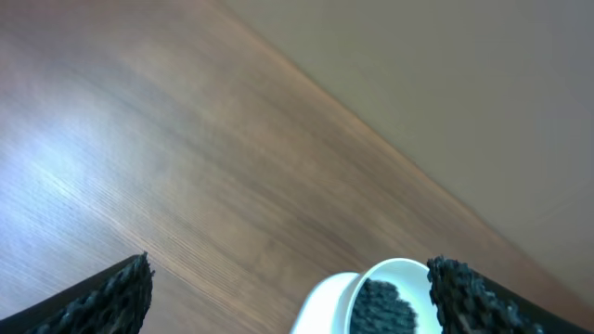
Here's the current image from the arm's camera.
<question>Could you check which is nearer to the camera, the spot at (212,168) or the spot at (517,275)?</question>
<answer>the spot at (212,168)</answer>
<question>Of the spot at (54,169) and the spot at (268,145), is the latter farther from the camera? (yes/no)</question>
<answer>yes</answer>
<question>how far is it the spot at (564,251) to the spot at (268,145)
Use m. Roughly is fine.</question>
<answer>0.58 meters</answer>
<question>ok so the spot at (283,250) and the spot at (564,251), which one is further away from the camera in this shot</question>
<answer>the spot at (564,251)</answer>
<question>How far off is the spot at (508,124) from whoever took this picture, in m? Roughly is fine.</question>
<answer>0.43 meters</answer>
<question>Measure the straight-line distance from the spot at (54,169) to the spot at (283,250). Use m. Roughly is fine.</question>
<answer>0.28 meters</answer>
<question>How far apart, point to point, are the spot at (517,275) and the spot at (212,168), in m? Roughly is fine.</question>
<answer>0.60 meters</answer>
